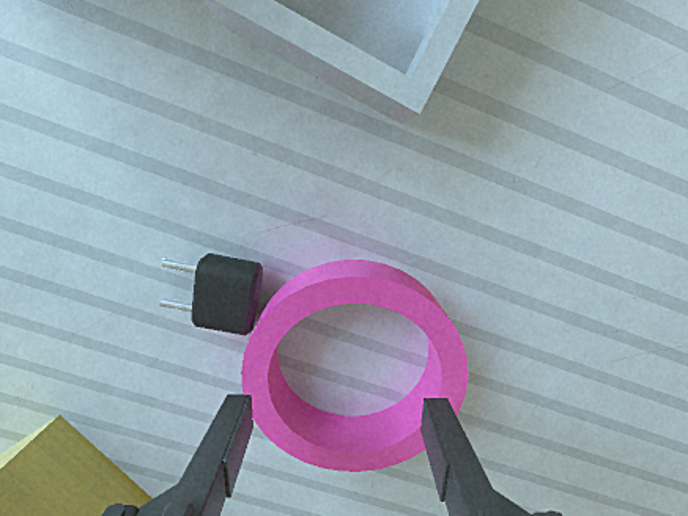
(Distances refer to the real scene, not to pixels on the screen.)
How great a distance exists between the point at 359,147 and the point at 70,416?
0.670ft

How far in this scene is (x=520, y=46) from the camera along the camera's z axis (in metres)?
0.14

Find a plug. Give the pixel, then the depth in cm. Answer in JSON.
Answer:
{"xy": [221, 293], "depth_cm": 14.6}

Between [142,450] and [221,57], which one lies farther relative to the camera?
[142,450]

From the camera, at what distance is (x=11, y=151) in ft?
0.48

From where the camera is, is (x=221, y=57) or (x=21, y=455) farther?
(x=21, y=455)

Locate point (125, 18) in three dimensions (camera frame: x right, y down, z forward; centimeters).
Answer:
(-8.3, -9.2, 13.3)

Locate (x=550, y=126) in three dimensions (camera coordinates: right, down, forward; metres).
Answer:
(0.086, -0.055, 0.145)

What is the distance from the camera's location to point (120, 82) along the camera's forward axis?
139 millimetres

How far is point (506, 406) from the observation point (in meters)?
0.18

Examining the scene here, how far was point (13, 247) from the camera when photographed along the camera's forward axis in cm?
15.7

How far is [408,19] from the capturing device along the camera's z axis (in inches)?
5.17

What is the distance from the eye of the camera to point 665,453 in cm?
19.4

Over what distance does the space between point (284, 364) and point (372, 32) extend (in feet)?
0.50

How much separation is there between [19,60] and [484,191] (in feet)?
0.64

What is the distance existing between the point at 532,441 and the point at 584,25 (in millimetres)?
199

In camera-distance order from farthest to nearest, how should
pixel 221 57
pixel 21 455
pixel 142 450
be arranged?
pixel 142 450 > pixel 21 455 > pixel 221 57

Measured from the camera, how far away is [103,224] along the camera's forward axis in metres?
0.15
